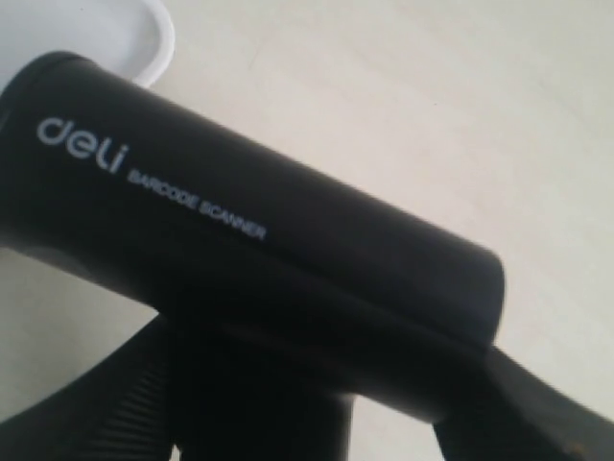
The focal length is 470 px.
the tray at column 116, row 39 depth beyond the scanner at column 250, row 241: 13.2 centimetres
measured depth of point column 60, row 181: 8.6 centimetres
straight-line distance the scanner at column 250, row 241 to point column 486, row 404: 5.4 centimetres
